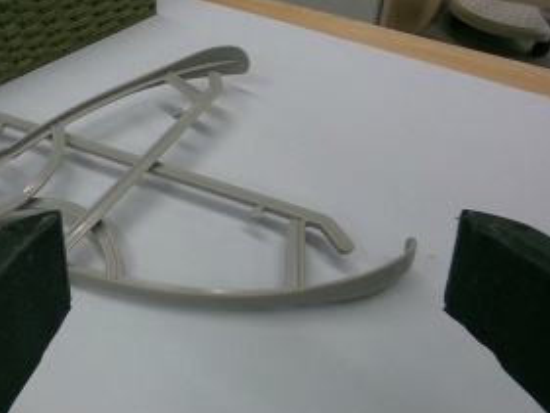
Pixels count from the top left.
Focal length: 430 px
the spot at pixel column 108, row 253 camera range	246 millimetres
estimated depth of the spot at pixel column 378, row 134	346 millimetres
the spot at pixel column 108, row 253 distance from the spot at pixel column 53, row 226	177 millimetres
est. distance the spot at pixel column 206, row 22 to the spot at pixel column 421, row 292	394 millimetres
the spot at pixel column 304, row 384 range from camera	206 millimetres
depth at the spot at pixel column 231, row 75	406 millimetres
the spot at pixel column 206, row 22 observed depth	490 millimetres
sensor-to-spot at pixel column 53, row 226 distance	80 millimetres
